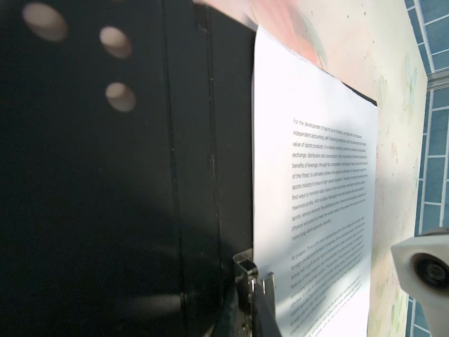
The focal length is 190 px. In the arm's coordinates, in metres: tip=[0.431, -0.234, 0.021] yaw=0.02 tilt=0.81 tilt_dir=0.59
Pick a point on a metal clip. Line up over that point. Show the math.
Metal clip: pixel (251, 270)
Where the gripper would land: (236, 287)
Offset right in the picture ≈ -0.002 m
Offset up in the picture ≈ 0.015 m
Picture right, in the arm's axes = (cos(yaw), sin(yaw)) = (cos(0.02), sin(0.02)) = (1.000, 0.020)
Picture up, in the arm's axes = (-sin(yaw), cos(yaw)) = (-0.020, 1.000)
Move = offset right · picture right + offset up · picture up = -0.002 · (1.000, 0.020) + 0.015 · (-0.020, 1.000) = (-0.002, 0.015) m
New position = tip + move = (0.431, -0.234) + (-0.002, 0.015) = (0.429, -0.219) m
Distance to move = √((-0.002)² + 0.015²) = 0.015 m
Already lined up (within 0.02 m)? 0.015 < 0.02, so yes
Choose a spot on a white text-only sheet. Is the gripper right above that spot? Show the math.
White text-only sheet: pixel (316, 175)
Where the gripper would land: (236, 287)
Offset right in the picture ≈ 0.077 m
Offset up in the picture ≈ 0.052 m
Picture right, in the arm's axes = (cos(yaw), sin(yaw)) = (cos(0.02), sin(0.02)) = (1.000, 0.020)
Picture up, in the arm's axes = (-sin(yaw), cos(yaw)) = (-0.020, 1.000)
Move = offset right · picture right + offset up · picture up = 0.077 · (1.000, 0.020) + 0.052 · (-0.020, 1.000) = (0.076, 0.054) m
New position = tip + move = (0.431, -0.234) + (0.076, 0.054) = (0.507, -0.180) m
Distance to move = √(0.076² + 0.054²) = 0.093 m
Lined up (within 0.02 m)? 0.093 ≥ 0.02, so no
